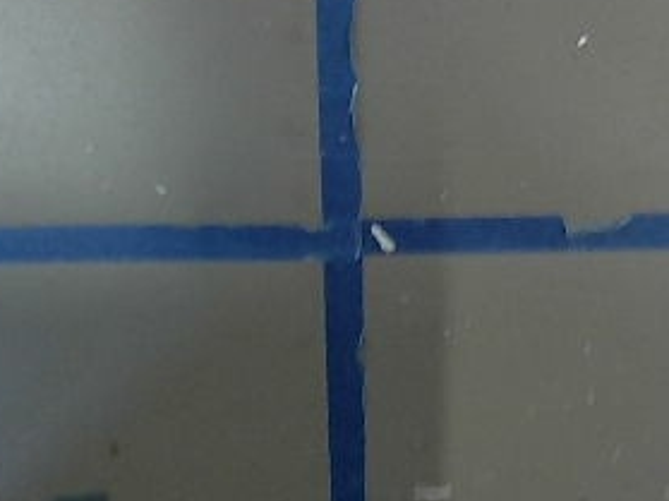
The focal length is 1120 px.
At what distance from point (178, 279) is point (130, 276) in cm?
1.2

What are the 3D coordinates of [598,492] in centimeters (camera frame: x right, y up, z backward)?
(7.2, -6.6, -30.6)

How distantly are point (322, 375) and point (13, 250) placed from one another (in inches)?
3.32

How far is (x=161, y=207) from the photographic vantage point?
0.905ft

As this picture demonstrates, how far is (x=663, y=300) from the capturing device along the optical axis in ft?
0.927

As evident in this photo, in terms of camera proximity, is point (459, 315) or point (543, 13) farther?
point (459, 315)

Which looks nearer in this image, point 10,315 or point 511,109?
point 511,109

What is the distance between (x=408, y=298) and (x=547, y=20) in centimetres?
7.7

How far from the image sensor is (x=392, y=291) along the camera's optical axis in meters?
0.283

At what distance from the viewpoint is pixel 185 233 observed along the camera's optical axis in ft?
0.914

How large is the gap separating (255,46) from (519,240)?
0.263 ft

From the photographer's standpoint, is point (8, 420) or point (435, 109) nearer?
point (435, 109)

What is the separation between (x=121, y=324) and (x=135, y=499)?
5.4cm

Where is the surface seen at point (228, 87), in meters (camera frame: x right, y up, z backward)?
(-0.025, 0.038, -0.264)

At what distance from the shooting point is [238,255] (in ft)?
0.919

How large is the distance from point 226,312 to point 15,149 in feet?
0.214

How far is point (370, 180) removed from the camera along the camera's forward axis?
272 millimetres

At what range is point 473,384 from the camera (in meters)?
0.293

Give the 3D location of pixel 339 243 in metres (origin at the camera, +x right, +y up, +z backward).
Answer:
(0.001, 0.002, -0.278)

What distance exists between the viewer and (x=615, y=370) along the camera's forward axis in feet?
0.953

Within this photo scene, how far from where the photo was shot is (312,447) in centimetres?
30.2
